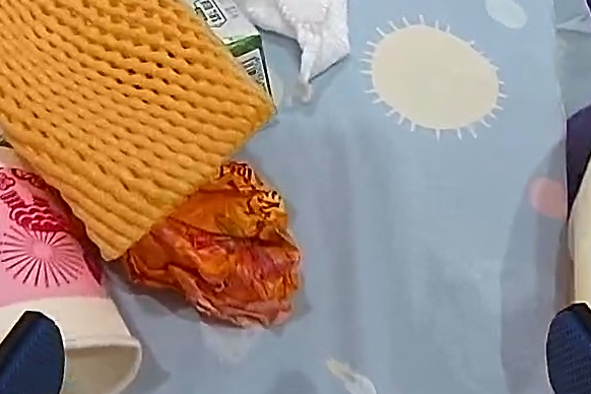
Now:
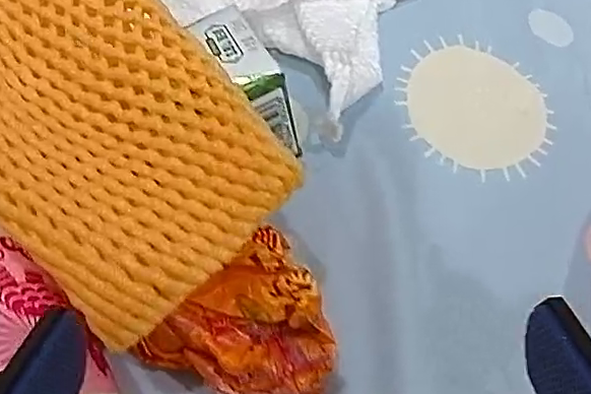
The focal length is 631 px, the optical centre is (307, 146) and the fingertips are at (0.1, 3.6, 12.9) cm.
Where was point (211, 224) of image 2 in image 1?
[195, 145]
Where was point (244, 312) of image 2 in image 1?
[222, 229]
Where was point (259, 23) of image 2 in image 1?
[241, 0]
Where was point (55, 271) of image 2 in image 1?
[61, 186]
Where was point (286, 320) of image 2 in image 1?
[257, 234]
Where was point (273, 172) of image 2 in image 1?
[249, 102]
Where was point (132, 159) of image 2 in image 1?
[130, 97]
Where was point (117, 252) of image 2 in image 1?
[115, 167]
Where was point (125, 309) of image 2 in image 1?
[120, 216]
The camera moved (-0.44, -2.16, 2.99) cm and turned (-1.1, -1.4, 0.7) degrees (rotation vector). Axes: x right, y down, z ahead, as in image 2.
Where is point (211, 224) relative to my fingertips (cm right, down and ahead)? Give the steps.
Match in image 1: (195, 145)
Lens distortion: small
Without the rotation = (195, 145) rotated by (1.1, 1.4, -0.7) degrees = (211, 134)
Disparity in y = 134 - 224 = -90 px
Pixels from centre = 134 - 146 = -12 px
Depth = (focal length * move down - pixels from centre * move ahead) / disparity = (631 * (-2.16) - (-12) * 2.99) / (-90) = (-1362.96 - (-35.88)) / (-90) = -1327.08 / (-90) = 14.7 cm
Right of the camera = (x - centre x) * depth / focal length = (211 - 307) * 14.7 / 631 = -2.2 cm
Down from the camera = (y - centre y) * depth / focal length = (224 - 146) * 14.7 / 631 = 1.8 cm
From the fingertips = (right, down, depth) - fingertips = (-2.2, 1.8, 14.7) - (0.1, 3.6, 12.9) = (-2.3, -1.8, 1.8) cm
Between the fingers? no
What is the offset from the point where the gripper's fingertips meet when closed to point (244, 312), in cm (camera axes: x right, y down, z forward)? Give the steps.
Match in image 1: (222, 229)
Lens distortion: small
Without the rotation = (222, 229) rotated by (1.1, 1.4, -0.7) degrees = (239, 217)
Disparity in y = 217 - 312 = -95 px
Pixels from centre = 217 - 146 = 71 px
Depth = (focal length * move down - pixels from centre * move ahead) / disparity = (631 * (-2.16) - 71 * 2.99) / (-95) = (-1362.96 - 212.29) / (-95) = -1575.25 / (-95) = 16.6 cm
Right of the camera: about -1.7 cm
Down from the camera: about 4.5 cm
From the fingertips = (right, down, depth) - fingertips = (-1.7, 4.5, 16.6) - (0.1, 3.6, 12.9) = (-1.8, 0.9, 3.7) cm
Between the fingers? no
